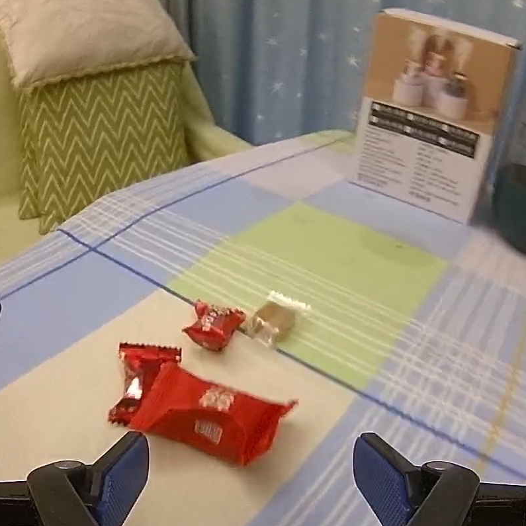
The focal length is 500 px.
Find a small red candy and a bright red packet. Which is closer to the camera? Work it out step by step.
Small red candy: pixel (216, 323), depth ≈ 27.6 cm
Bright red packet: pixel (231, 425), depth ≈ 21.1 cm
Compare the depths: 21.1 < 27.6
Closer to the camera: bright red packet
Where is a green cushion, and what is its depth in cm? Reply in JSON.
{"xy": [106, 132], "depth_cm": 100.6}
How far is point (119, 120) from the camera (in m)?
1.01
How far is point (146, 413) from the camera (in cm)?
21.7
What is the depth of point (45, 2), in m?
0.88
